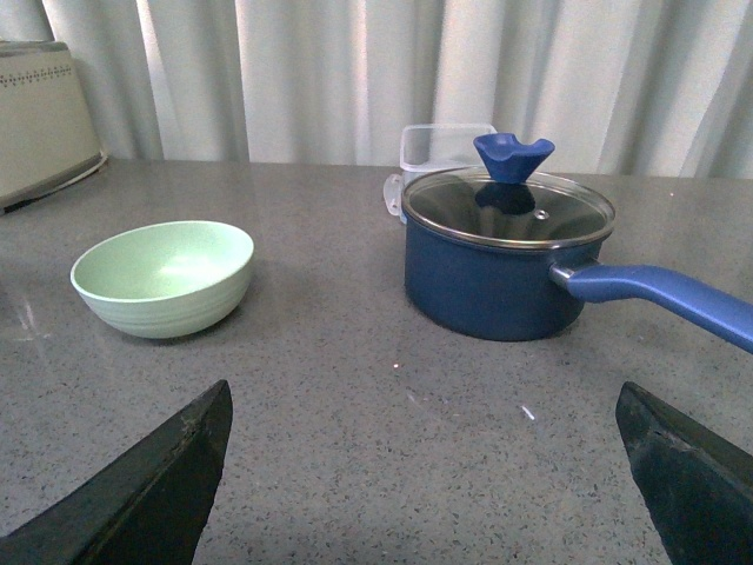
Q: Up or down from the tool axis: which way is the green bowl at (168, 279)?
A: Down
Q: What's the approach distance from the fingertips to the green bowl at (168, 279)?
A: Approx. 11.6 in
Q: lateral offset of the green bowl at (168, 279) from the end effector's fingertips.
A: Left: 7.8 in
